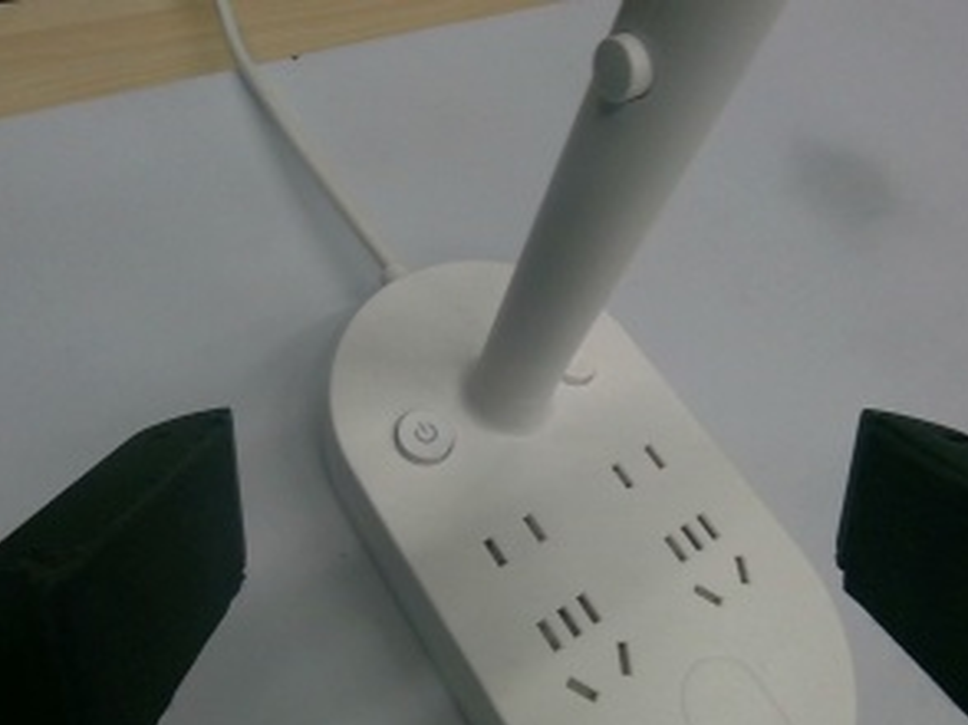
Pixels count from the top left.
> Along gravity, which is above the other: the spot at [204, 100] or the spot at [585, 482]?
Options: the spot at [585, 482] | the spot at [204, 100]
the spot at [585, 482]
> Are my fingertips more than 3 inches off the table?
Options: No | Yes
Yes
